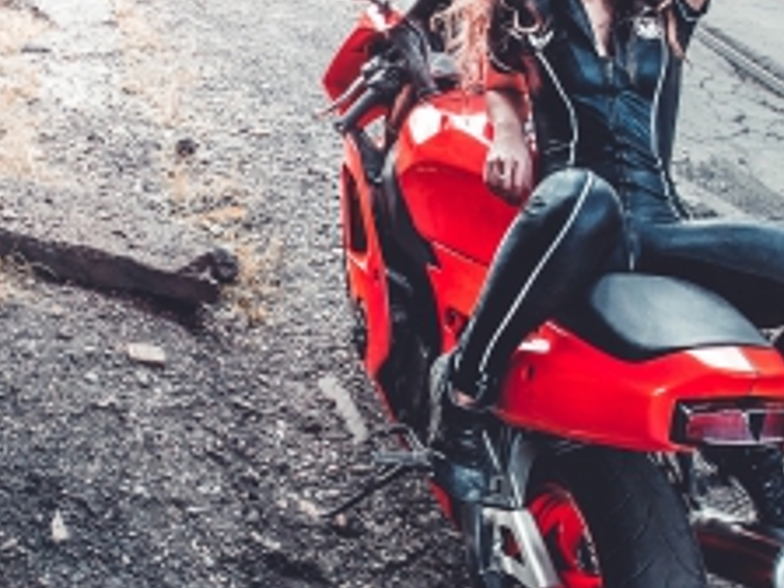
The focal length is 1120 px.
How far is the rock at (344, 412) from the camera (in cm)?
328.7
